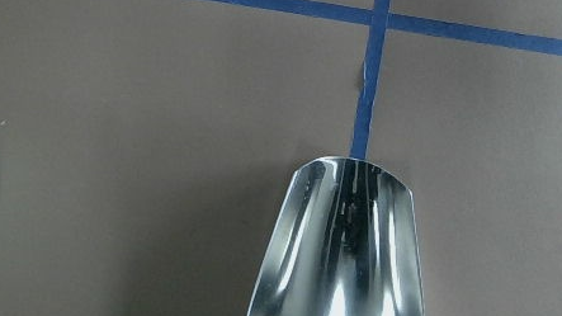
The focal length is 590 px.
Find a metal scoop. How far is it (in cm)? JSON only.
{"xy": [336, 302], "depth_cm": 32.8}
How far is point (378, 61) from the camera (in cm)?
36.8
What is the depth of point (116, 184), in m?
0.365
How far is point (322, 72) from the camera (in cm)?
36.8
